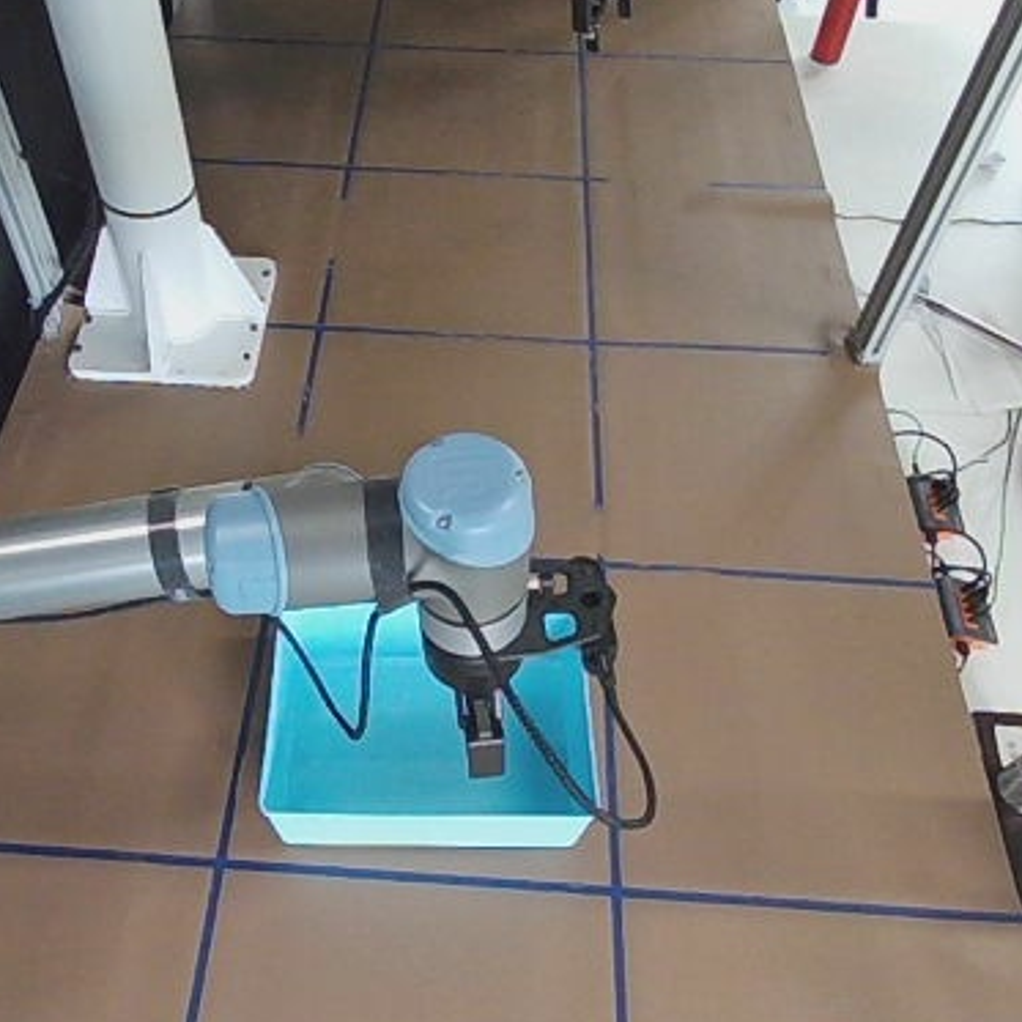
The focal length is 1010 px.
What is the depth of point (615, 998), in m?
0.95
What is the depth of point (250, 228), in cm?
161.8
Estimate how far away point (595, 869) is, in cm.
101.9
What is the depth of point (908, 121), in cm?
197.4
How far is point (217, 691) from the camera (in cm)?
113.8
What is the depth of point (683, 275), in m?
1.56
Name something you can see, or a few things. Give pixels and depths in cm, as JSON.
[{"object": "right black braided cable", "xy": [354, 727], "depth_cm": 110.4}, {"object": "white support column", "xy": [165, 300], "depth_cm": 137.1}]
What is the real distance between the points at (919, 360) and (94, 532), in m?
1.39
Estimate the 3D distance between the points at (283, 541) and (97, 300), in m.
1.04
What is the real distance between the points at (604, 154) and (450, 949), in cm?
136.1
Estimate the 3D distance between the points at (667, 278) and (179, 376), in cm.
75.5
